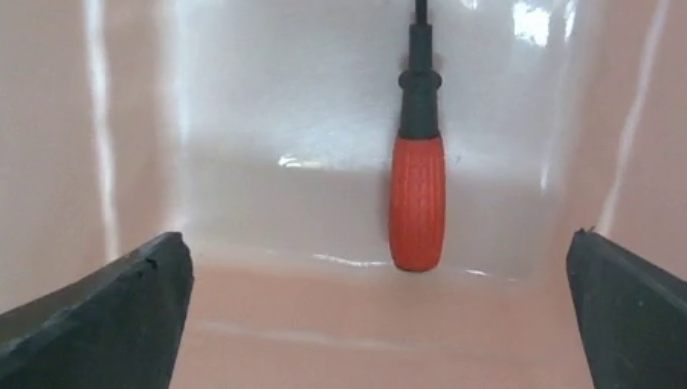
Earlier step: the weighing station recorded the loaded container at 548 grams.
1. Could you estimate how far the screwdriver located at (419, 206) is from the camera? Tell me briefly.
Looks like 10.0 inches.
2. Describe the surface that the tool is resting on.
It is resting on a smooth, shiny, pale surface that looks like the inside of a plastic container.
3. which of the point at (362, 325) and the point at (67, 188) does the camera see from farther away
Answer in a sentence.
My answer is the point at (362, 325).
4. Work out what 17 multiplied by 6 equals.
17 multiplied by 6 equals 102.
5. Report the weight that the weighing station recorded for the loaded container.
548 grams
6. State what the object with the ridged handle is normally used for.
It is normally used for turning screws.
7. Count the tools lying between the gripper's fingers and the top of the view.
There is one tool.
